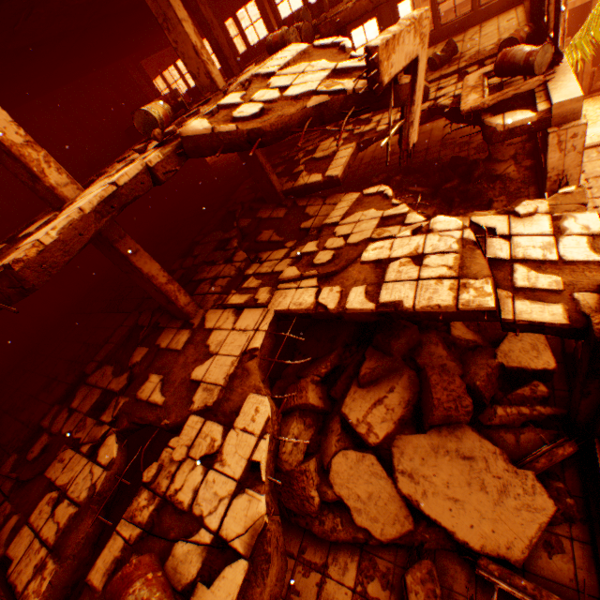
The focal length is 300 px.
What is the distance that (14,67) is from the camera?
728 cm

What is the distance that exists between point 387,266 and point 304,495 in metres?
4.16

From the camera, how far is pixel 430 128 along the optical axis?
14633 millimetres

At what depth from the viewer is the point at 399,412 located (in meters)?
5.35

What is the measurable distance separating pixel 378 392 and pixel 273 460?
251cm

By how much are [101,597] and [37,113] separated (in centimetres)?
1437

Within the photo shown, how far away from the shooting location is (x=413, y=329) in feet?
19.3

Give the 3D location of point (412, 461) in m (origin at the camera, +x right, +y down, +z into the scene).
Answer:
(1.90, 2.73, 5.06)

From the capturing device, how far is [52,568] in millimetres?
4137

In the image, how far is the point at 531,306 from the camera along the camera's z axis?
3855 mm

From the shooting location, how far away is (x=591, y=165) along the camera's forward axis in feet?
55.5

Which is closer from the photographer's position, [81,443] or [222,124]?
[222,124]

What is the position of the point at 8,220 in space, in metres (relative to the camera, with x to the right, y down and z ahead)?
(-9.76, -2.66, 10.05)

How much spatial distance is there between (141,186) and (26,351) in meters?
10.2

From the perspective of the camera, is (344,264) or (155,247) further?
(155,247)

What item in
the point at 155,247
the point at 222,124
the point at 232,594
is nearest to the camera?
the point at 232,594

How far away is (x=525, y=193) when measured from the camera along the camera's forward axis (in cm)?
886

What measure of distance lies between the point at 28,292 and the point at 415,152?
1493cm

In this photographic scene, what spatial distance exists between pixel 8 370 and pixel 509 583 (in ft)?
45.2

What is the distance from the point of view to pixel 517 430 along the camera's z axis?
16.1 feet

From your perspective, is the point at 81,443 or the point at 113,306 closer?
the point at 81,443

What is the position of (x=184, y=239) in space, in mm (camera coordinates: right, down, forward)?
(-4182, -2184, 10836)

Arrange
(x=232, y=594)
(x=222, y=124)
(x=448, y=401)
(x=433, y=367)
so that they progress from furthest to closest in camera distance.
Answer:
1. (x=433, y=367)
2. (x=448, y=401)
3. (x=222, y=124)
4. (x=232, y=594)
